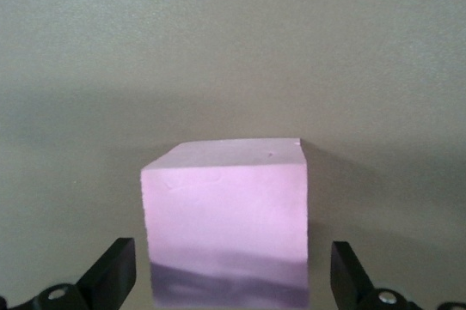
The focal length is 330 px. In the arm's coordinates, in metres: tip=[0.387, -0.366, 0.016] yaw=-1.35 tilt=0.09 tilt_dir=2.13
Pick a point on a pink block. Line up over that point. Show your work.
Pink block: pixel (226, 201)
Spot straight below the gripper: (233, 257)
Error right in the picture ≈ 0.004 m
Error up in the picture ≈ 0.041 m
Picture right, in the arm's axes = (cos(yaw), sin(yaw)) = (cos(-1.35), sin(-1.35)) = (0.219, -0.976)
Picture up, in the arm's axes = (-sin(yaw), cos(yaw)) = (0.976, 0.219)
Move = error right × picture right + error up × picture up = 0.004 × (0.219, -0.976) + 0.041 × (0.976, 0.219) = (0.041, 0.005) m
Target = tip + move = (0.387, -0.366) + (0.041, 0.005) = (0.428, -0.361) m
Length of the move = √(0.041² + 0.005²) = 0.041 m
Lined up already (within 0.02 m)? 0.041 ≥ 0.02, so no
